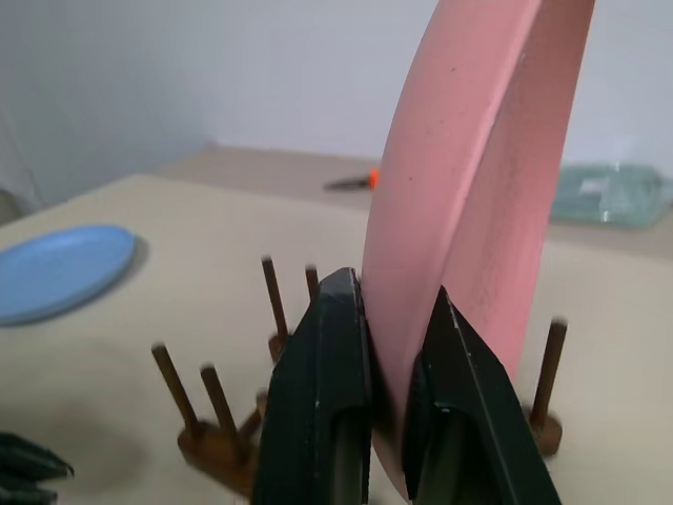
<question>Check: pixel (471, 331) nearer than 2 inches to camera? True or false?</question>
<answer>False</answer>
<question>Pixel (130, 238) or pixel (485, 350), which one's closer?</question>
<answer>pixel (485, 350)</answer>
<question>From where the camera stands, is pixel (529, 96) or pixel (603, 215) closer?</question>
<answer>pixel (529, 96)</answer>
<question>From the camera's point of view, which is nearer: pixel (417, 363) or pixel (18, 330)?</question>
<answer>pixel (417, 363)</answer>
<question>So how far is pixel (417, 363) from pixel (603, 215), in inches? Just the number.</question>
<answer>19</answer>
